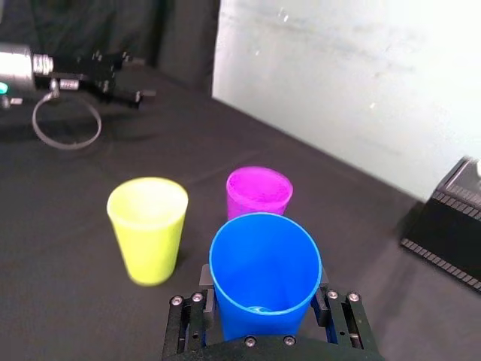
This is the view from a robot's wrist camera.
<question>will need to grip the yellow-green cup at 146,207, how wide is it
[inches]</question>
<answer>2.2</answer>
